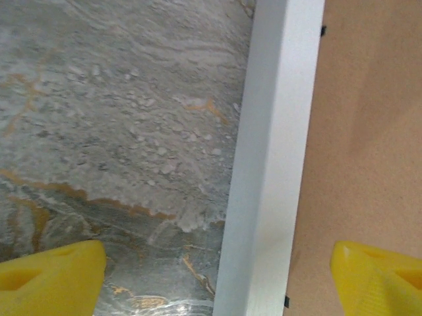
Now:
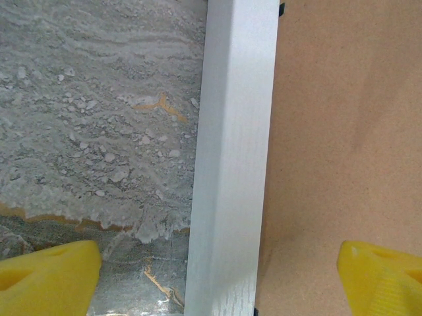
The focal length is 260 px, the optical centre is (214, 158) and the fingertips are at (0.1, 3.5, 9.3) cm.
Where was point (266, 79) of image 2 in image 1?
[307, 89]
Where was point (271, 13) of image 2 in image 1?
[314, 32]
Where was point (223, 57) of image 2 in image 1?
[272, 69]
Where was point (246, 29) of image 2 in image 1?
[294, 46]
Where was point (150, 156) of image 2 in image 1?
[195, 152]
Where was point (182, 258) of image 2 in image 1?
[216, 249]
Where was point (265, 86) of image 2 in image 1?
[306, 96]
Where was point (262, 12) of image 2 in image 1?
[308, 33]
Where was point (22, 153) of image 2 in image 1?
[90, 141]
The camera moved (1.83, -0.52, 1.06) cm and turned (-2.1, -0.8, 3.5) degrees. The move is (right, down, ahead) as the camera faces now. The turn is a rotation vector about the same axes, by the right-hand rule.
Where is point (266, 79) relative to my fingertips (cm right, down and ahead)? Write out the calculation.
In image 1: (307, 89)
Lens distortion: small
Without the rotation = (307, 89) rotated by (2.1, 0.8, -3.5) degrees = (307, 73)
Disparity in x = 307 − 266 = 41 px
Pixels from centre = 307 − 214 = 93 px
Depth = (focal length × move right − pixels from centre × move ahead) / disparity = (260 × 1.83 − 93 × 1.06) / 41 = (475.8 − 98.58) / 41 = 377.22 / 41 = 9.2 cm
Right of the camera = (x − centre x) × depth / focal length = (266 − 214) × 9.2 / 260 = 1.8 cm
Down from the camera = (y − centre y) × depth / focal length = (79 − 158) × 9.2 / 260 = -2.8 cm
From the fingertips = (right, down, depth) − fingertips = (1.8, -2.8, 9.2) − (0.1, 3.5, 9.3) = (1.7, -6.3, -0.1) cm
Between the fingers? no
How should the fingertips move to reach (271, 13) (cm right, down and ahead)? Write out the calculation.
In image 1: (314, 32)
Lens distortion: small
Without the rotation = (314, 32) rotated by (2.1, 0.8, -3.5) degrees = (312, 13)
Disparity in x = 312 − 271 = 41 px
Pixels from centre = 312 − 214 = 98 px
Depth = (focal length × move right − pixels from centre × move ahead) / disparity = (260 × 1.83 − 98 × 1.06) / 41 = (475.8 − 103.88) / 41 = 371.92 / 41 = 9.1 cm
Right of the camera = (x − centre x) × depth / focal length = (271 − 214) × 9.1 / 260 = 2.0 cm
Down from the camera = (y − centre y) × depth / focal length = (13 − 158) × 9.1 / 260 = -5.1 cm
From the fingertips = (right, down, depth) − fingertips = (2.0, -5.1, 9.1) − (0.1, 3.5, 9.3) = (1.9, -8.6, -0.2) cm
Between the fingers? no
